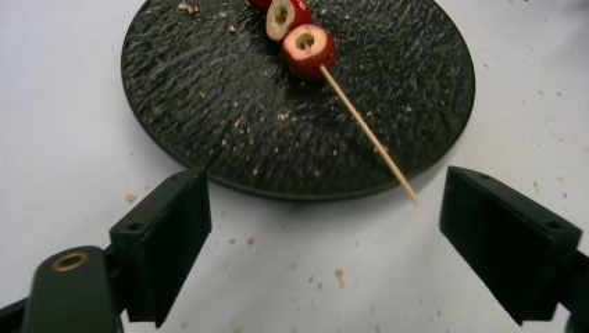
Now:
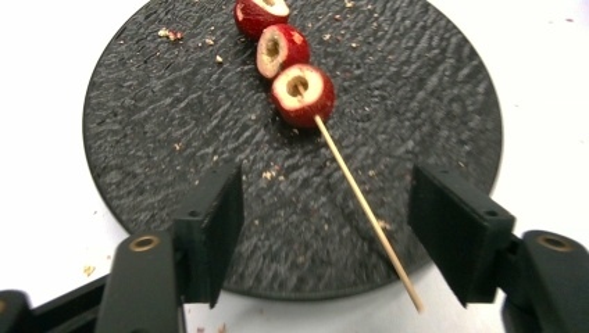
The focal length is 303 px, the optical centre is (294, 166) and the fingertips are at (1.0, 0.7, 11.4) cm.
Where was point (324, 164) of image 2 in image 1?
[329, 108]
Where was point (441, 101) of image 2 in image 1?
[423, 58]
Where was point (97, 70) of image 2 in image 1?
[130, 33]
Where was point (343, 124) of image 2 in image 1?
[342, 78]
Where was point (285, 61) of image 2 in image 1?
[292, 24]
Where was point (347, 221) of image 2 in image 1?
[353, 148]
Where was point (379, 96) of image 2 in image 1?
[371, 57]
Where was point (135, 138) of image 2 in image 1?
[165, 87]
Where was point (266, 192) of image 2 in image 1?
[281, 129]
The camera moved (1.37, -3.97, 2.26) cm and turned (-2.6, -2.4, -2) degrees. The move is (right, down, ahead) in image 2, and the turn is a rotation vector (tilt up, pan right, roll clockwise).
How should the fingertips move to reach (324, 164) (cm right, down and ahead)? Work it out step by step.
Same point in image 1: (329, 108)
Lens distortion: small
Corrected for the turn = (329, 108) rotated by (2.6, 2.4, 2) degrees = (345, 95)
Disparity in y = 95 − 164 = -69 px
Pixels from centre = 95 − 166 = -71 px
Depth = (focal length × move down − pixels from centre × move ahead) ÷ disparity = (303 × (-3.97) − (-71) × 2.26) ÷ (-69) = (-1202.91 − (-160.46)) ÷ (-69) = -1042.45 ÷ (-69) = 15.1 cm
Right of the camera = (x − centre x) × depth ÷ focal length = (324 − 294) × 15.1 ÷ 303 = 1.5 cm
Down from the camera = (y − centre y) × depth ÷ focal length = (164 − 166) × 15.1 ÷ 303 = -0.1 cm
From the fingertips = (right, down, depth) − fingertips = (1.5, -0.1, 15.1) − (1.0, 0.7, 11.4) = (0.5, -0.8, 3.7) cm
If I closed now, would that point be between the fingertips? no
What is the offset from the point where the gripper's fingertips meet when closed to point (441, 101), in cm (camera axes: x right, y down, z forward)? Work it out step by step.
Same point in image 1: (423, 58)
Lens distortion: small
Corrected for the turn = (423, 58) rotated by (2.6, 2.4, 2) degrees = (445, 45)
Disparity in y = 45 − 101 = -56 px
Pixels from centre = 45 − 166 = -121 px
Depth = (focal length × move down − pixels from centre × move ahead) ÷ disparity = (303 × (-3.97) − (-121) × 2.26) ÷ (-56) = (-1202.91 − (-273.46)) ÷ (-56) = -929.45 ÷ (-56) = 16.6 cm
Right of the camera = (x − centre x) × depth ÷ focal length = (441 − 294) × 16.6 ÷ 303 = 8.1 cm
Down from the camera = (y − centre y) × depth ÷ focal length = (101 − 166) × 16.6 ÷ 303 = -3.6 cm
From the fingertips = (right, down, depth) − fingertips = (8.1, -3.6, 16.6) − (1.0, 0.7, 11.4) = (7.1, -4.3, 5.2) cm
If I closed now, would that point be between the fingertips? no
